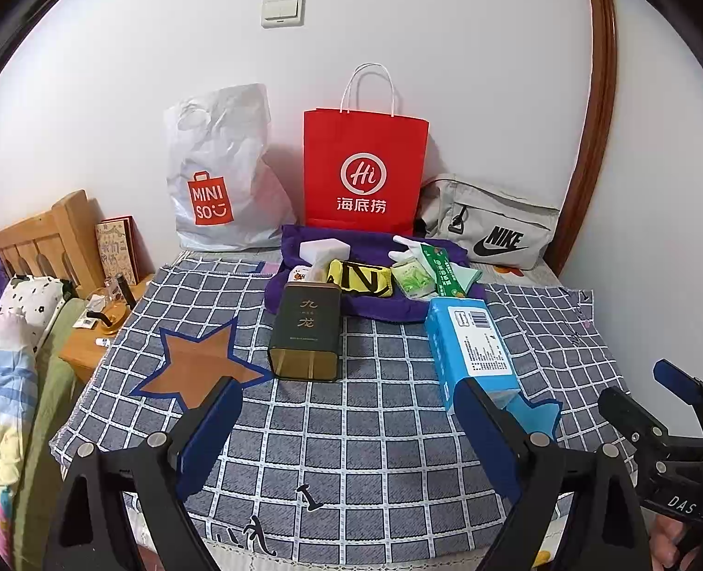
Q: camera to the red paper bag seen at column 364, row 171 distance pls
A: 20.0 inches
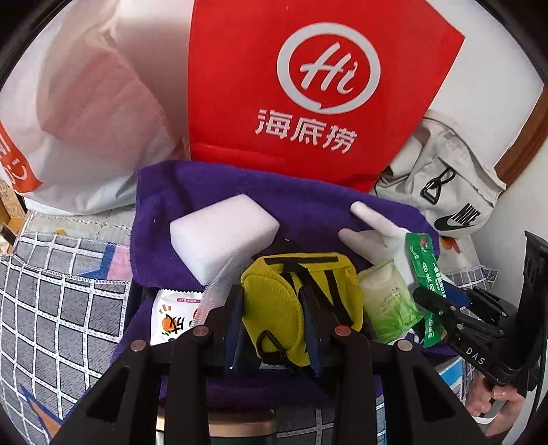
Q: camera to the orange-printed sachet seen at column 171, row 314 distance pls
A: 5.3 inches
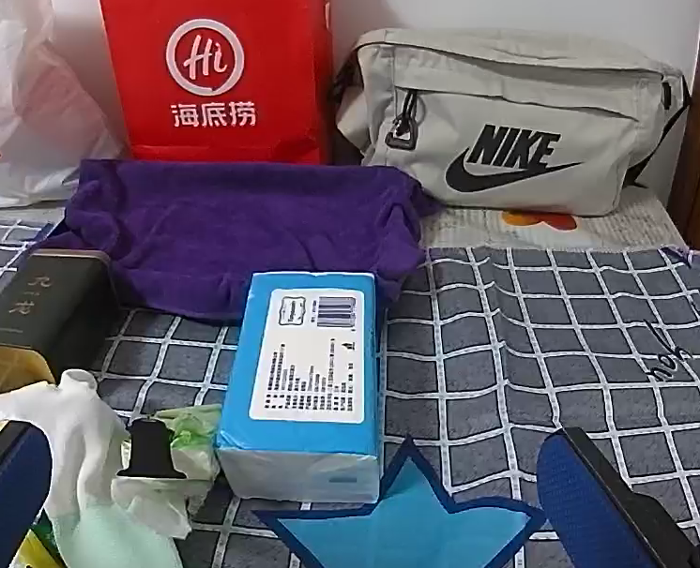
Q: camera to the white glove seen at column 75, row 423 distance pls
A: 11.3 inches
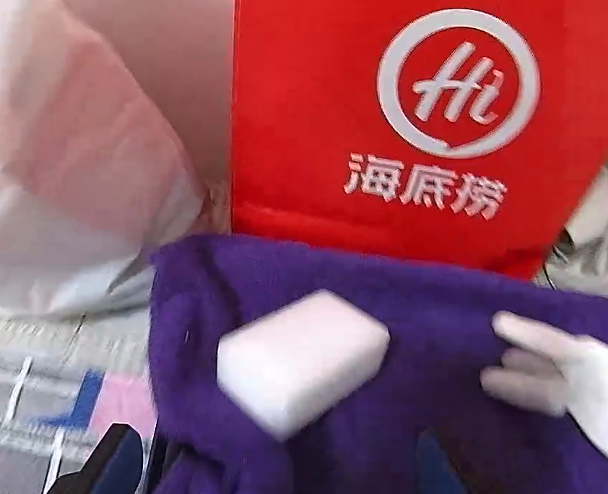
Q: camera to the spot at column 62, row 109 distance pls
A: 6.3 inches
